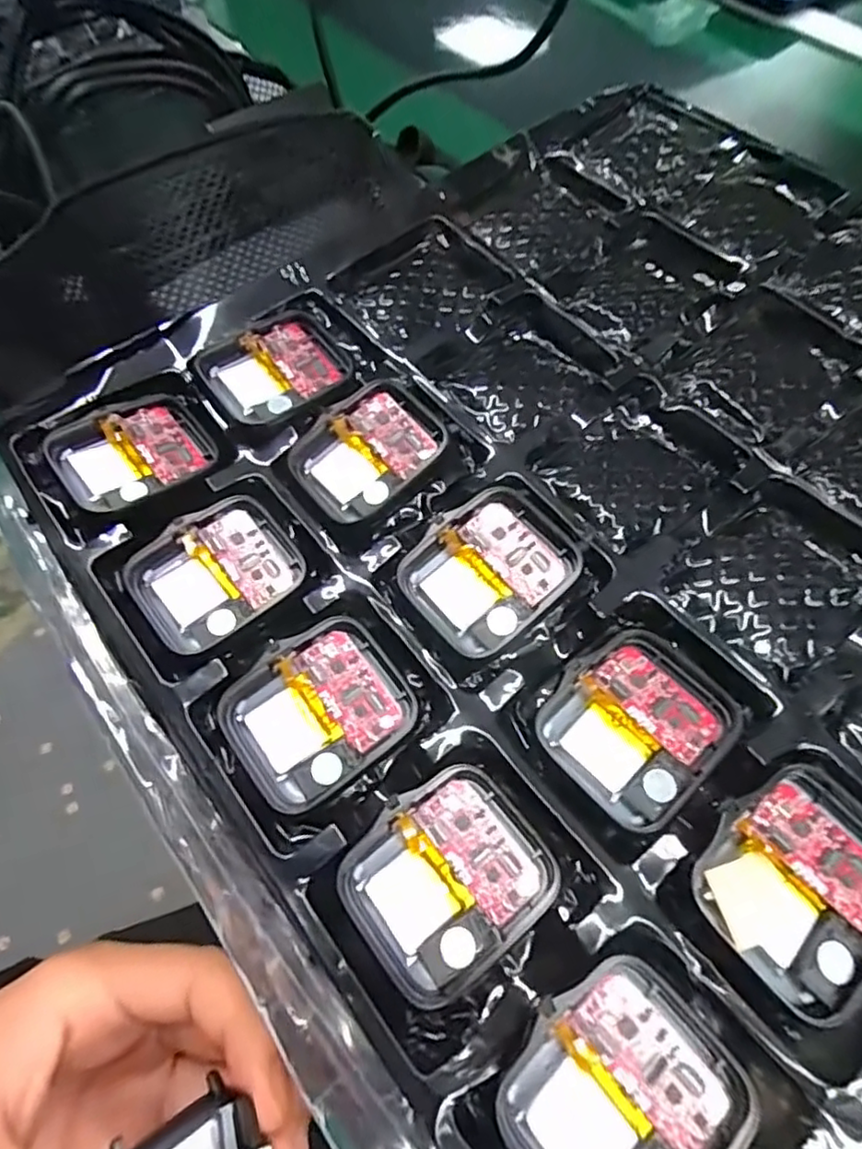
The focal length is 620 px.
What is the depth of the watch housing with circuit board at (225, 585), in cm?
17.2
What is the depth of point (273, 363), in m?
0.197
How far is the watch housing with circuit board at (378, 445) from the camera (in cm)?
18.5
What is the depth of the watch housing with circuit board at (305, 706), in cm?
15.4
